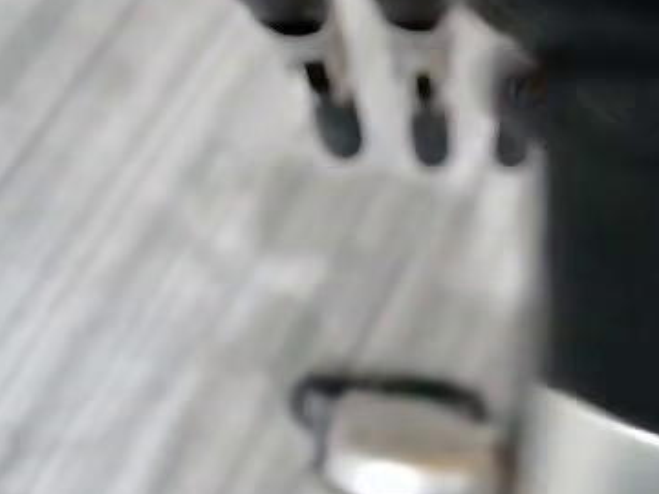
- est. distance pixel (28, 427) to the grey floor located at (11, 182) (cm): 21.6
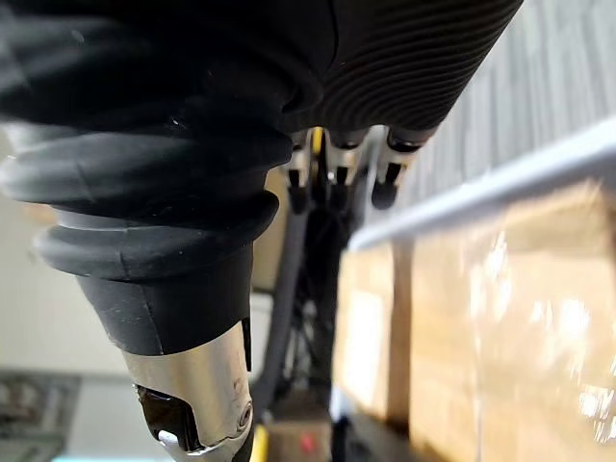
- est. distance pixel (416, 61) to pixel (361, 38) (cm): 1.6
